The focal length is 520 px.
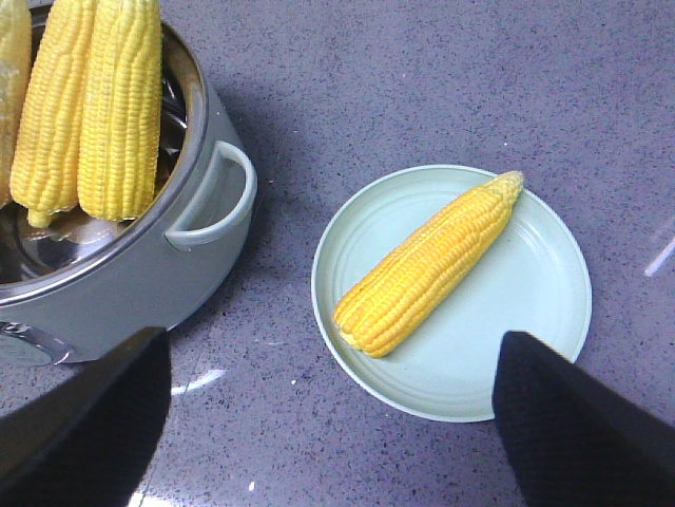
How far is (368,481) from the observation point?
1.149 feet

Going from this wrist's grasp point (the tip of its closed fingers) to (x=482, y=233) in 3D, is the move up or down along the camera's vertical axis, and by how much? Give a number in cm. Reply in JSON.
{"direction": "up", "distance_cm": 3.3}

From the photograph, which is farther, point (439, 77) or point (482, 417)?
point (439, 77)

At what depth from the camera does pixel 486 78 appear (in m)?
0.50

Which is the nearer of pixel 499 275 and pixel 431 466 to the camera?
pixel 431 466

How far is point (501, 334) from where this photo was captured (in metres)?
0.38

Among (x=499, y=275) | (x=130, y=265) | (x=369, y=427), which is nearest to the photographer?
(x=130, y=265)

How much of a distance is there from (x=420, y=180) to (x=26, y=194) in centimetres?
28.9

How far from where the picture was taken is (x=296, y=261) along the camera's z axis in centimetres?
42.5

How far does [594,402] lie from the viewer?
0.09 metres

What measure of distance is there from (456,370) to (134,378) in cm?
30.3

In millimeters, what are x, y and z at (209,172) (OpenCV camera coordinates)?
(-79, -40, 323)

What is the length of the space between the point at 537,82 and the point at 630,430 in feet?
1.53

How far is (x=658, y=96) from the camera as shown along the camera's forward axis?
472mm

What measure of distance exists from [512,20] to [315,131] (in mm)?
232

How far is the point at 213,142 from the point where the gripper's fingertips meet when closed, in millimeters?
240

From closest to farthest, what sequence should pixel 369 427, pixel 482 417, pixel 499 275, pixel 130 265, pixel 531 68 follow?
1. pixel 130 265
2. pixel 482 417
3. pixel 369 427
4. pixel 499 275
5. pixel 531 68

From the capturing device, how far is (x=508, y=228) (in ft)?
1.32

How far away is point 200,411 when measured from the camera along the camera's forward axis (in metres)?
0.38

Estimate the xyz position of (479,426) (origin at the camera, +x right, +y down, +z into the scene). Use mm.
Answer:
(96, 127, 359)

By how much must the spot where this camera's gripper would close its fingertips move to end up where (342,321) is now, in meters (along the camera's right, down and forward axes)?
(0.003, 0.026, 0.236)

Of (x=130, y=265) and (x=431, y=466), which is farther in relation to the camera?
(x=431, y=466)

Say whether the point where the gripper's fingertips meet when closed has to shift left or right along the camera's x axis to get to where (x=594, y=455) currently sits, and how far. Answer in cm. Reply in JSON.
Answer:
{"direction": "right", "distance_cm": 3.9}

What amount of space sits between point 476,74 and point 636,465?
47.6 centimetres

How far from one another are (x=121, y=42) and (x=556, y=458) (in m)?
0.34

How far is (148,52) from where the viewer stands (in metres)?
0.34

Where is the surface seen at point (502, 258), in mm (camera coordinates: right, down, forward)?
(125, 15, 400)
